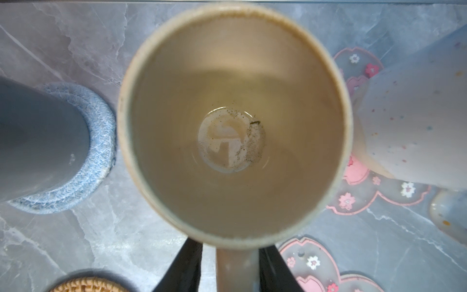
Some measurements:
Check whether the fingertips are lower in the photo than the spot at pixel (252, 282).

No.

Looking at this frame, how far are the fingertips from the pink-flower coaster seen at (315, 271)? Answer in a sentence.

Measured from the fingertips, the pink-flower coaster seen at (315, 271) is 0.112m away.

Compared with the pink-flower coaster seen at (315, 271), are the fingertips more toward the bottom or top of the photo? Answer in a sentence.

The fingertips are nearer the top of the photo than the pink-flower coaster seen at (315, 271).

